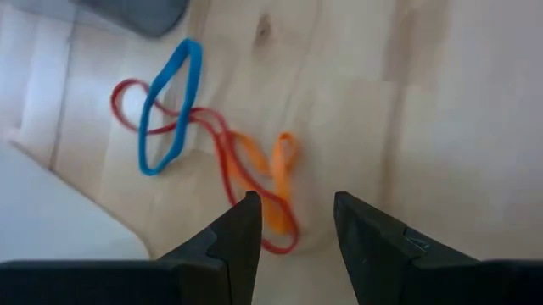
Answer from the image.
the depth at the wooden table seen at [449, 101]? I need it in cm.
11.3
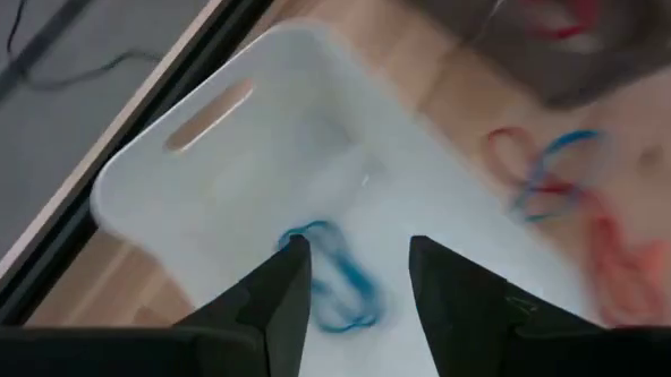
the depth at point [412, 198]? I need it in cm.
23.9
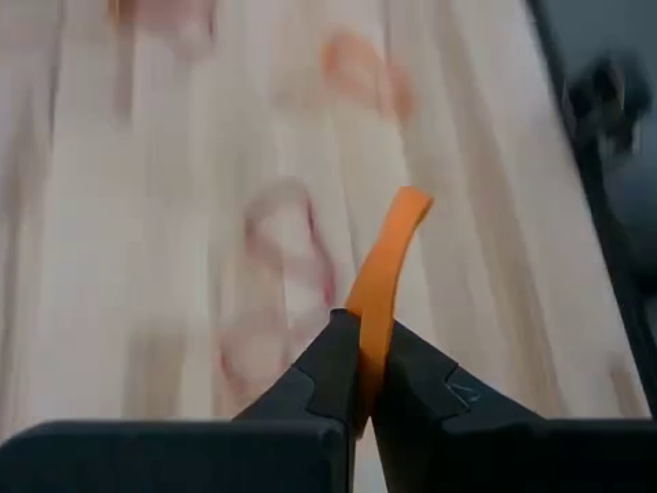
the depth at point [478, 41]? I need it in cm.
36.1
